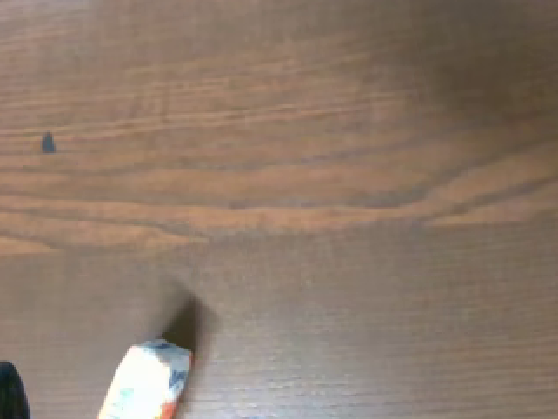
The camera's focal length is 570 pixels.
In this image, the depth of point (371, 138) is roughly 36.2 centimetres.
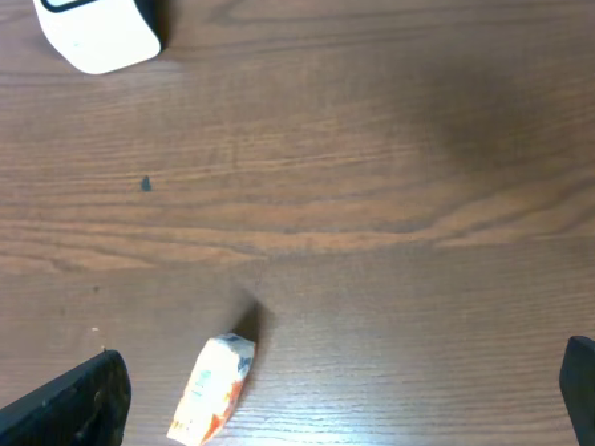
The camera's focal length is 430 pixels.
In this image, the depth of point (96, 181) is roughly 42.7 centimetres.
